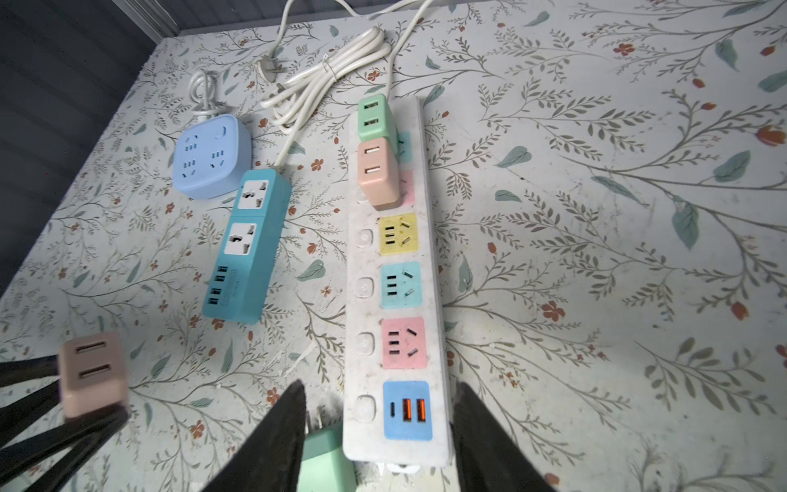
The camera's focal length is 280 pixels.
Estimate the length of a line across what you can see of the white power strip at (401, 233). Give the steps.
Real size ≈ 29.5 cm
Opposite edges: (397, 463), (404, 98)
Apparent size = √((404 - 397)² + (463 - 98)²) = 365 px
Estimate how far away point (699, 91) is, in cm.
23.1
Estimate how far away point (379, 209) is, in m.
0.248
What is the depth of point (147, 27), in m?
0.590
